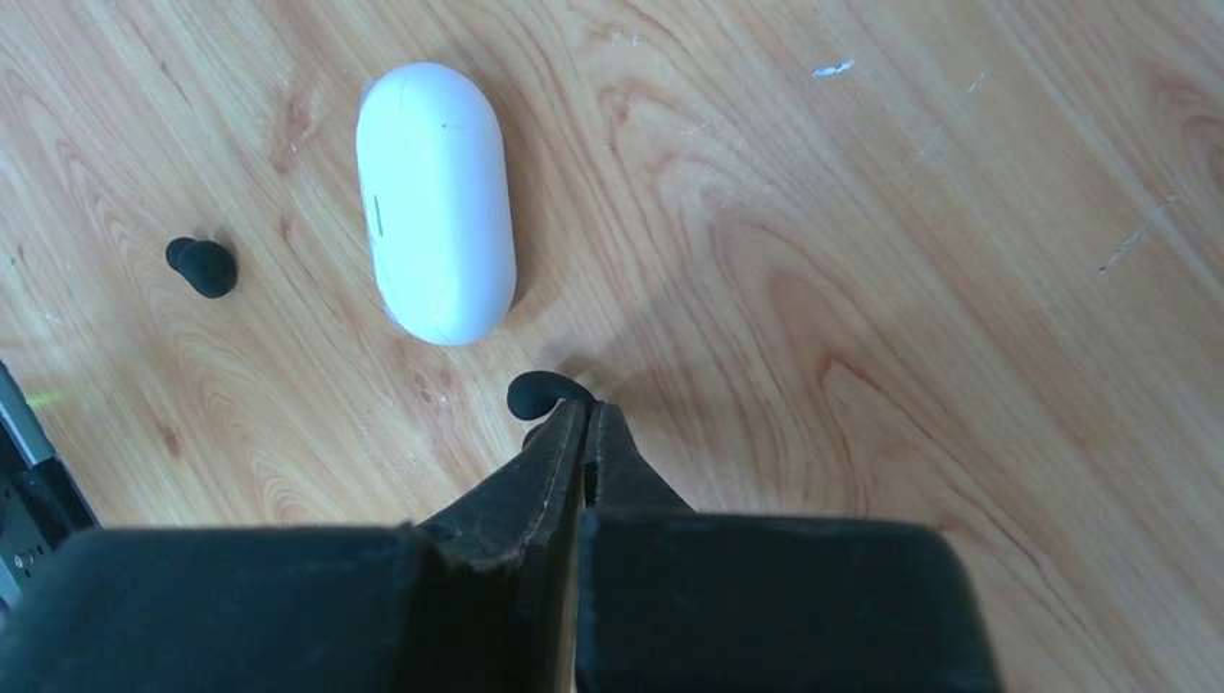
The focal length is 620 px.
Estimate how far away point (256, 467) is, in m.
0.25
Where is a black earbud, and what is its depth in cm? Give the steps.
Position in the image: (201, 260)
Opposite edges: (178, 239), (232, 289)
Size in pixels = √((232 − 178)² + (289 − 239)²) = 74 px
True size ≈ 2.5 cm
Distance from the camera = focal length × true size ÷ size in pixels = 620 × 2.5 ÷ 74 = 20.9 cm
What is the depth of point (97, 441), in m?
0.32
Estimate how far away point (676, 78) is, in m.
0.13
